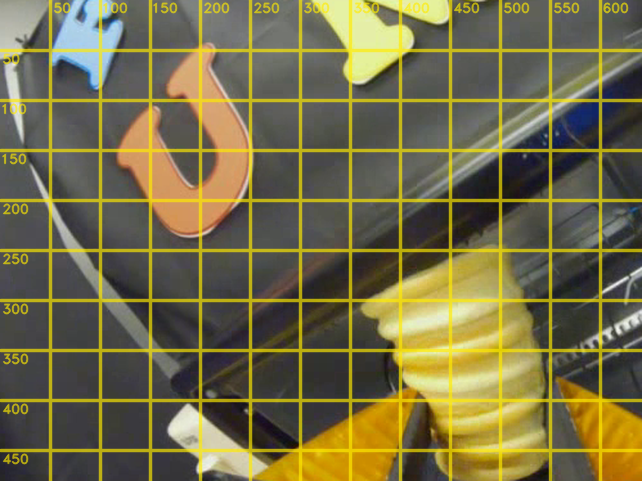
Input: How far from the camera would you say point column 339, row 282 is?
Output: 11.4 cm
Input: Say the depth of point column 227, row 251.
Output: 69.7 cm
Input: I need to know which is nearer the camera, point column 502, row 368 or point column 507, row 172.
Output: point column 507, row 172
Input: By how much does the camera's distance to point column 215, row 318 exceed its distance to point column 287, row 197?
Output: 13.4 cm
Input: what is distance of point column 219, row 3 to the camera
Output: 64.1 cm
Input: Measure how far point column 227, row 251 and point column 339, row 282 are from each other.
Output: 60.6 cm
